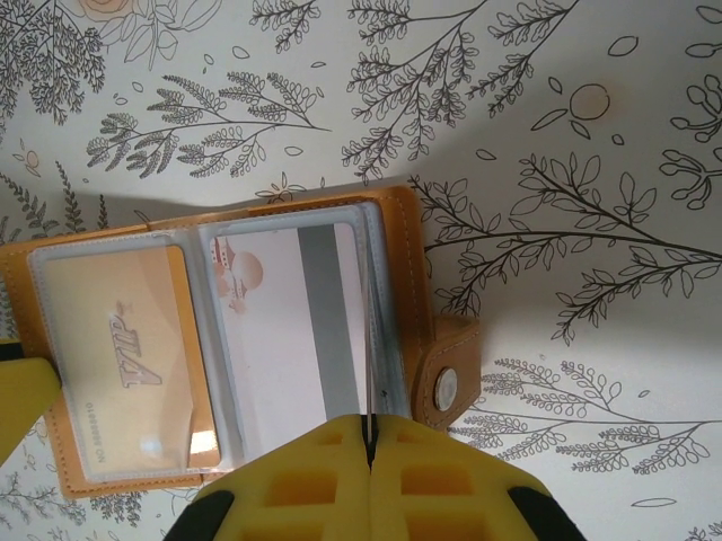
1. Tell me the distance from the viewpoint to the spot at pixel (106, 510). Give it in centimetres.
22.6
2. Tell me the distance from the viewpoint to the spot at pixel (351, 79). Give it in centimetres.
13.2
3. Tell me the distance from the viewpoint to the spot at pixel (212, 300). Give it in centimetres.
15.2
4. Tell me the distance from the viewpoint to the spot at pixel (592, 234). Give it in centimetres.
11.6
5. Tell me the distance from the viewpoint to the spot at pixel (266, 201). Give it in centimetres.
15.2
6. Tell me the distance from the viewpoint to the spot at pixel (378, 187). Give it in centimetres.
13.4
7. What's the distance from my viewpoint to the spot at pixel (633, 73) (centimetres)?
10.5
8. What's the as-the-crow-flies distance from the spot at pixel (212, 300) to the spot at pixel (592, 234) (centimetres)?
12.0
